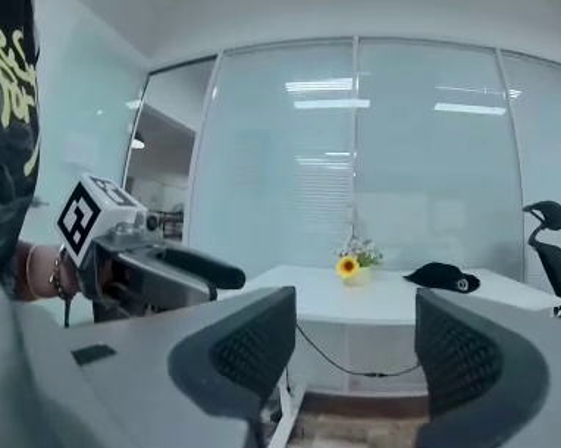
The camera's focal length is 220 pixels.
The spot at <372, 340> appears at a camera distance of 1173 millimeters.
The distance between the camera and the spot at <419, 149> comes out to 1073 millimeters.
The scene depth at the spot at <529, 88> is 715 millimeters.
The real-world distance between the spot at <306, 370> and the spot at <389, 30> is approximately 2434 millimeters.
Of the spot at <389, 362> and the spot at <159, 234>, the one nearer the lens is the spot at <159, 234>.
